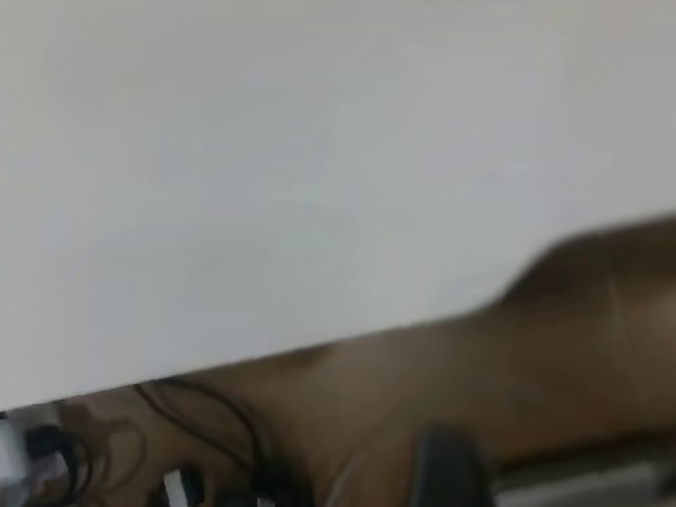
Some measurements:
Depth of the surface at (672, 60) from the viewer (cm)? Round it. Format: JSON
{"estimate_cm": 44}

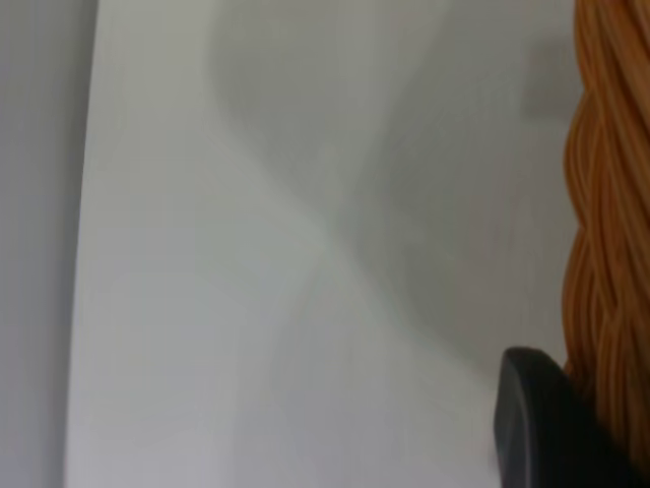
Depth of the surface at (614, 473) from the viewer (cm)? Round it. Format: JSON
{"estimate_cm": 8}

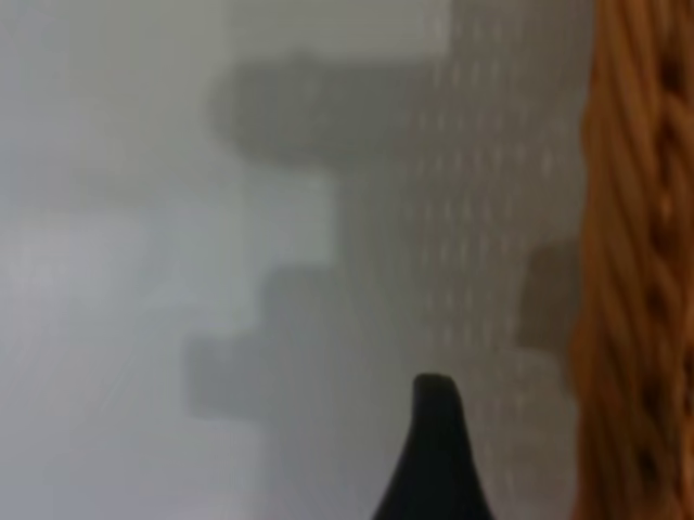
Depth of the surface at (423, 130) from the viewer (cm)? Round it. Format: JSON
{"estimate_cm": 19}

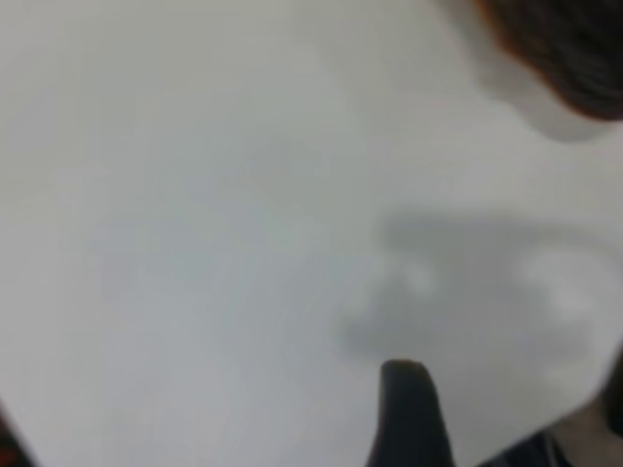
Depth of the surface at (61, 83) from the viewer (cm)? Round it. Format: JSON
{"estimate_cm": 59}

